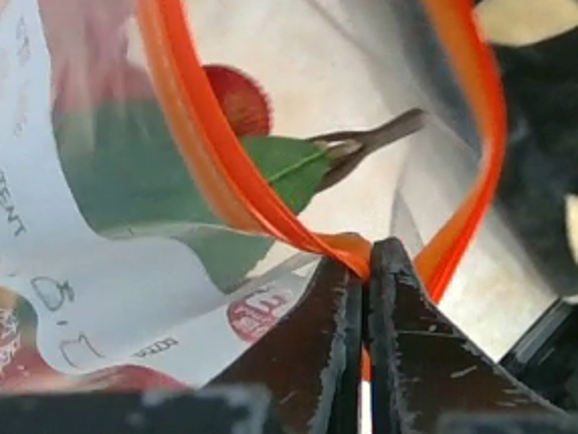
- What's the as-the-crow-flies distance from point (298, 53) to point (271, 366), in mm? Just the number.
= 393
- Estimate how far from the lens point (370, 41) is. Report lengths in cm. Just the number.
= 49.3
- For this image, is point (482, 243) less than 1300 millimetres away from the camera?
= yes
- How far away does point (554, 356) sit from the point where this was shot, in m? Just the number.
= 0.512
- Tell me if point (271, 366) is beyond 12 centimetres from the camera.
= no
